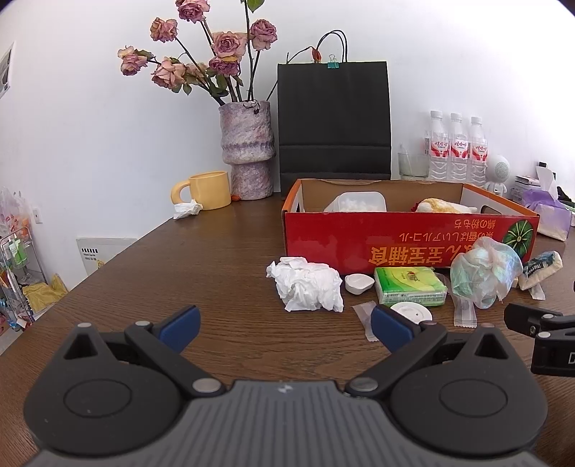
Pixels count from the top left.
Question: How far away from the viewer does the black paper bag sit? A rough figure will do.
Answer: Roughly 0.55 m from the viewpoint.

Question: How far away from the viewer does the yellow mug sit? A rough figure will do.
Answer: Roughly 0.58 m from the viewpoint.

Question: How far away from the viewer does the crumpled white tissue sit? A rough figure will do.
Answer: Roughly 0.24 m from the viewpoint.

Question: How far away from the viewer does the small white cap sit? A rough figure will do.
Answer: Roughly 0.26 m from the viewpoint.

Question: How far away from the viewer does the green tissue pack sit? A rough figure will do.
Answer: Roughly 0.22 m from the viewpoint.

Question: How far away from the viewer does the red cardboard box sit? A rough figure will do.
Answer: Roughly 0.25 m from the viewpoint.

